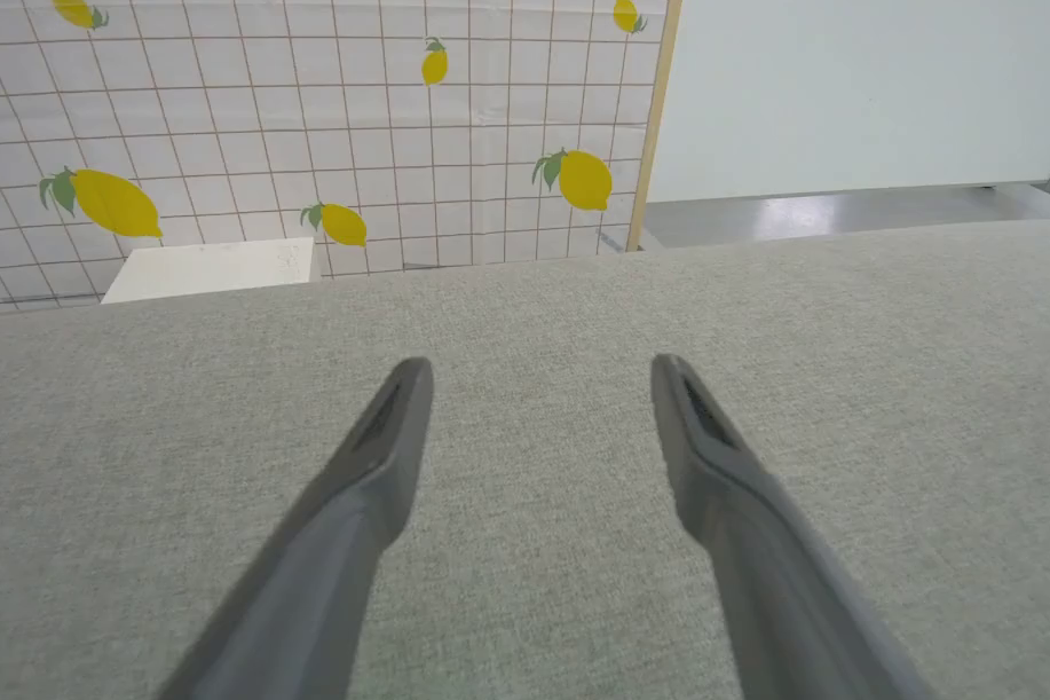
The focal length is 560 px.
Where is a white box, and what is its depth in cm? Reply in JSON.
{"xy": [213, 269], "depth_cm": 69.1}
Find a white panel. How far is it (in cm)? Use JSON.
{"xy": [887, 57], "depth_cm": 100.0}
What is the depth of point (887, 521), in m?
0.161
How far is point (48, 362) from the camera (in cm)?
21.3
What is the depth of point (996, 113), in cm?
113.8
